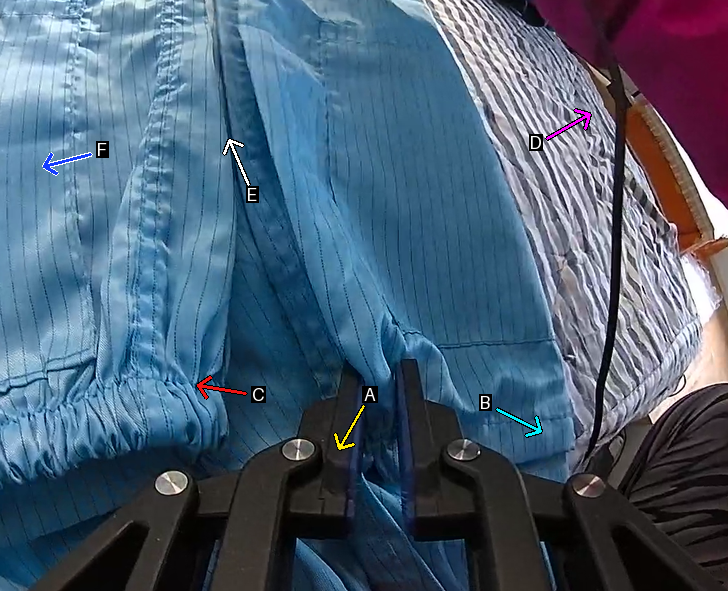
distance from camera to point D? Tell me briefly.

Approximately 424mm.

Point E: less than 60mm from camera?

No.

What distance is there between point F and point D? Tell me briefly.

Roughly 541mm.

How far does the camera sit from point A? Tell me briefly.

Point A sits about 85mm away.

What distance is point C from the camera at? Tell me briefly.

Point C sits about 93mm away.

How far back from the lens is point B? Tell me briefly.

Around 159mm.

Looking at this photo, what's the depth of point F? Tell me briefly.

98mm.

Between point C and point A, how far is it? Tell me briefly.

roughly 37mm

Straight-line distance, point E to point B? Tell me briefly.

approx 169mm

